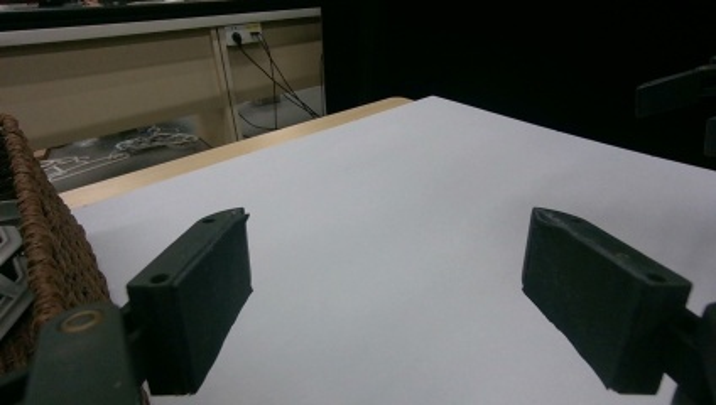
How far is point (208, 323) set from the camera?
0.246 feet

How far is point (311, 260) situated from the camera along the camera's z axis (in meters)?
0.319

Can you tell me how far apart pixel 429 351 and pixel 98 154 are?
2201 millimetres

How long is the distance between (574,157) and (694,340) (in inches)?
19.03

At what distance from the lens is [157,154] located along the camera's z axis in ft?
6.204

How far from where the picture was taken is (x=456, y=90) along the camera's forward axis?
1175mm

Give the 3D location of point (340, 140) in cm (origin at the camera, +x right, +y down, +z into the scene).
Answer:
(-2.6, -9.0, 53.5)

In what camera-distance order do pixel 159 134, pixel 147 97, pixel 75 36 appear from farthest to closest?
pixel 159 134 → pixel 147 97 → pixel 75 36

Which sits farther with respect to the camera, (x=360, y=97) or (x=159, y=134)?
(x=159, y=134)

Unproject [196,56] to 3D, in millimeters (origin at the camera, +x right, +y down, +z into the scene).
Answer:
(-643, -584, 1454)

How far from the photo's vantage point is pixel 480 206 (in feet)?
1.276

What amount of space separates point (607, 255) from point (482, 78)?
3.701ft

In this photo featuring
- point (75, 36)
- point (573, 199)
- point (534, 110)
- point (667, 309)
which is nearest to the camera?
point (667, 309)

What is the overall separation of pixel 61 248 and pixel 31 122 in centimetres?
145.2

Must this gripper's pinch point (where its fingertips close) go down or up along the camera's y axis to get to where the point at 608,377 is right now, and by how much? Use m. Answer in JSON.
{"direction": "down", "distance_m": 0.027}

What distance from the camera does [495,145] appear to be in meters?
0.515

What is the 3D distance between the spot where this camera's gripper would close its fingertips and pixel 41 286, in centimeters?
12.8

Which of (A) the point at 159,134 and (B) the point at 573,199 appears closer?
(B) the point at 573,199

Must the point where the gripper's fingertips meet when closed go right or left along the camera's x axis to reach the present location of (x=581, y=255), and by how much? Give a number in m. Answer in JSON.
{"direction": "right", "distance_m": 0.039}

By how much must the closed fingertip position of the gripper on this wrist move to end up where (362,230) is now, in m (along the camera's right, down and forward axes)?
(-0.005, 0.019, 0.243)

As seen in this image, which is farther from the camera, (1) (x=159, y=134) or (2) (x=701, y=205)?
(1) (x=159, y=134)

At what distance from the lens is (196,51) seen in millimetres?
1445

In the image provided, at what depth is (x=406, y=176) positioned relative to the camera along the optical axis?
1.461 ft

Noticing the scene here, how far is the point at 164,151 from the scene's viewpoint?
1.928 meters

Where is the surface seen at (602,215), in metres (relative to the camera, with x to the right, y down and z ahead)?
(0.251, 0.013, 0.374)

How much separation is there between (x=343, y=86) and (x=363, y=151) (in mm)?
1043

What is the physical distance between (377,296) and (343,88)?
51.28 inches
